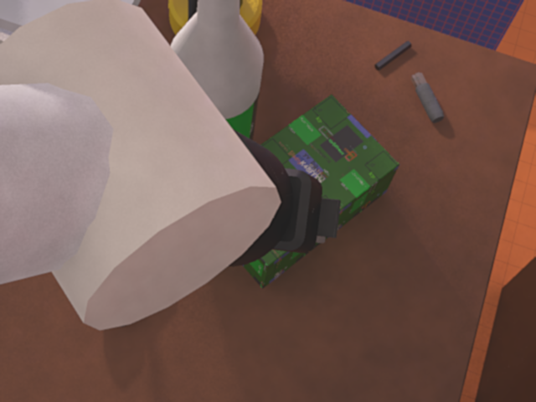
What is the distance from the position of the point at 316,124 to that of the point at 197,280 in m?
0.463

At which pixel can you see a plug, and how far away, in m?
(427, 98), 0.887 m

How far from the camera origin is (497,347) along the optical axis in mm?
1389

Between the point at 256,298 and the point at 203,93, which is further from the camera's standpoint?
the point at 256,298

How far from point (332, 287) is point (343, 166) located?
11.7 centimetres

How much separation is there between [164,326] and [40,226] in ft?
1.685

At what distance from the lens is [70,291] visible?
31.3 cm

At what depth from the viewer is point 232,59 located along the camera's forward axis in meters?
0.648

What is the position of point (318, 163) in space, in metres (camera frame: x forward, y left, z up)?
(0.789, -0.047, 0.035)

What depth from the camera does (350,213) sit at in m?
0.811

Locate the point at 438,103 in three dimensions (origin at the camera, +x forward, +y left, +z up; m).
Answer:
(0.887, -0.178, 0.102)

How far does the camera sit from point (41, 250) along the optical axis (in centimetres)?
28.5

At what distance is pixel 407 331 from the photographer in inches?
31.33

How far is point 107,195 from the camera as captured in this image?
0.295 metres

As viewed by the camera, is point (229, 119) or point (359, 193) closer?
point (229, 119)

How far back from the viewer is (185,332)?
77.9cm

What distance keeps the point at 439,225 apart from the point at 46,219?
0.615m

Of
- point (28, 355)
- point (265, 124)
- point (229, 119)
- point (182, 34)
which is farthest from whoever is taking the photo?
point (265, 124)
